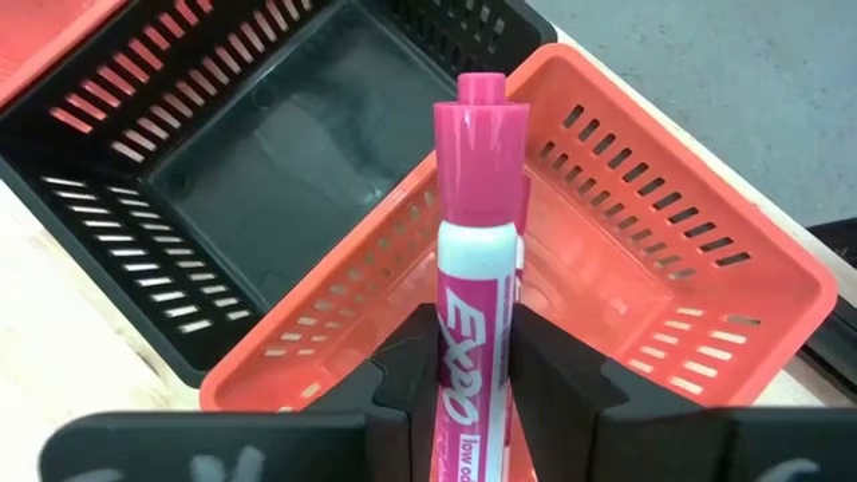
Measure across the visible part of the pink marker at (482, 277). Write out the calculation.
True size ≈ 1.6 cm
Edge pixels: (438, 277), (514, 277)
Apparent size = 514 - 438 = 76 px
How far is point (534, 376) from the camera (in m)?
0.082
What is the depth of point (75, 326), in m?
0.181
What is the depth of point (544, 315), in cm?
17.6
